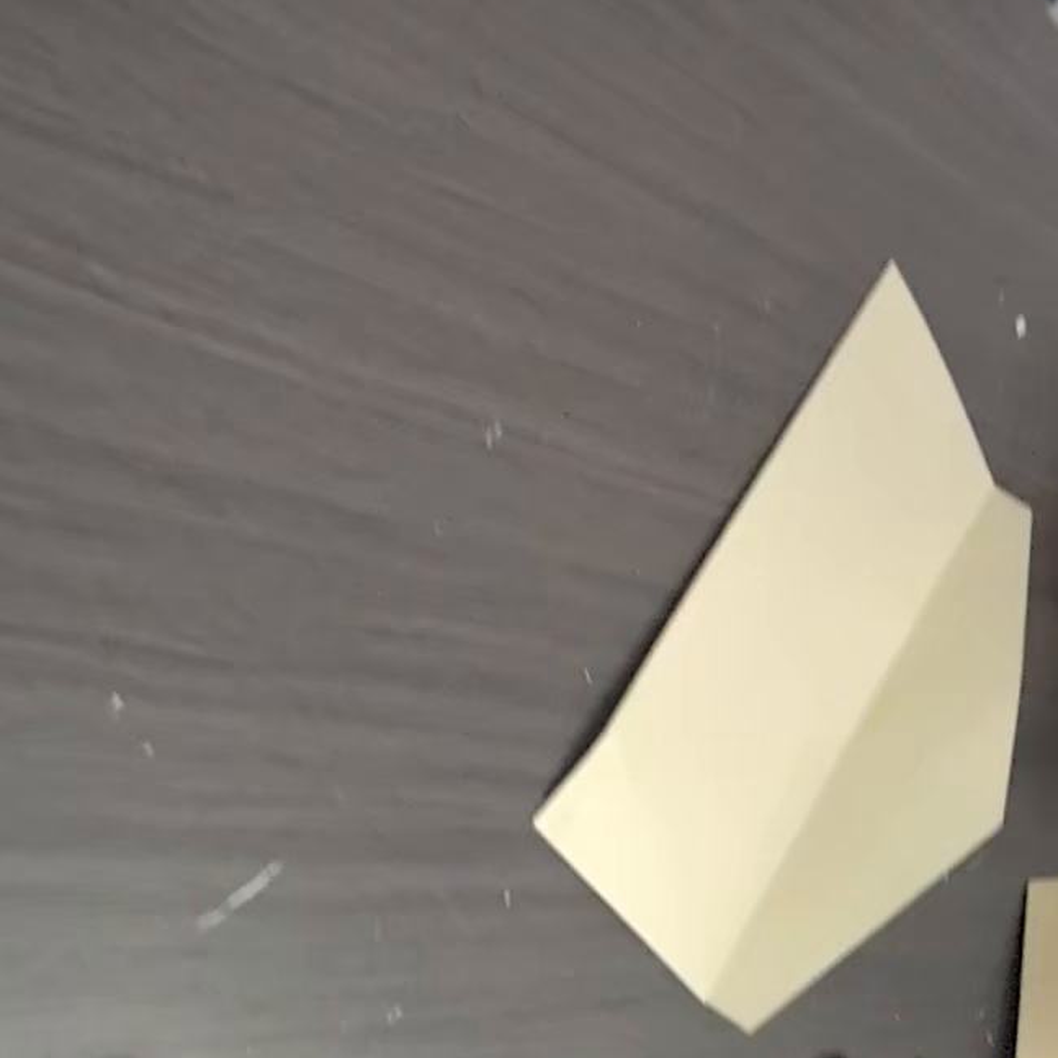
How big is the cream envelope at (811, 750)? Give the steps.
Actual size ≈ 21.9 cm
Edge pixels: (672, 969), (989, 473)
Size in the image = sqrt((989 - 672)^2 + (969 - 473)^2) = 589 px
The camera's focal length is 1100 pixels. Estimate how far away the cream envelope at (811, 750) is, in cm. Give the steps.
Distance from the camera = focal length * actual size / size in the image = 1100 * 21.9 / 589 = 40.9 cm
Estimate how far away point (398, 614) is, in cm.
27.3
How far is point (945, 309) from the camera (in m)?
0.40
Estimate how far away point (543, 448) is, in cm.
29.5
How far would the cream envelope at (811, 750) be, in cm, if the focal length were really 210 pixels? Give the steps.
Distance from the camera = focal length * actual size / size in the image = 210 * 21.9 / 589 = 7.8 cm
